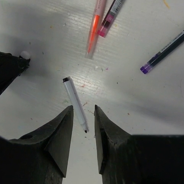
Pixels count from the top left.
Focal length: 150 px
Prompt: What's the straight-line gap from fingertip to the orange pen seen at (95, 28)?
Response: That's about 10.3 cm.

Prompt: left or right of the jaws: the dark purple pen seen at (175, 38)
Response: Right.

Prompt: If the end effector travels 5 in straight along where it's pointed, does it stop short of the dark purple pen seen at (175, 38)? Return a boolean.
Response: False

